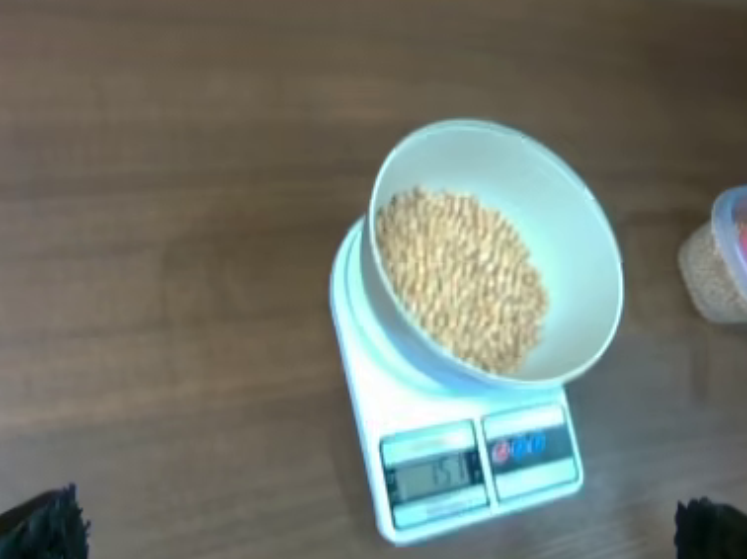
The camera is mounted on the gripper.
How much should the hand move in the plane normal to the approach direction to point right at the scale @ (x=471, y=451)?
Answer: 1.8 in right, 7.5 in down
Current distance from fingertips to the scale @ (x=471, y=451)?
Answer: 12.6 in
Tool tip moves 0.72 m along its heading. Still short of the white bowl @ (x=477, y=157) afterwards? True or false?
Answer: false
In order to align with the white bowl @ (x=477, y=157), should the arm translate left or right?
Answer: right
